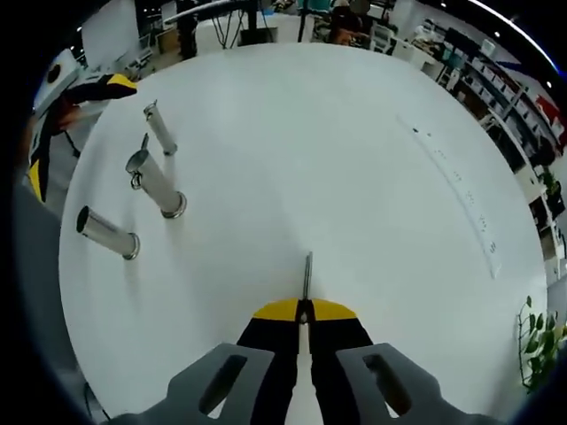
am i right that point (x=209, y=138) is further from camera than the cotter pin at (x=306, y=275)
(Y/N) Y.
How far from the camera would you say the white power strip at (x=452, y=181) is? 19.2 cm.
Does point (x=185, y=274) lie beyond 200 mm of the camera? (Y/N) N.
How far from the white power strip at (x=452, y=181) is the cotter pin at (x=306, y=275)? 24.2 cm.
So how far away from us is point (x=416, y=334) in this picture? 11.2 cm.
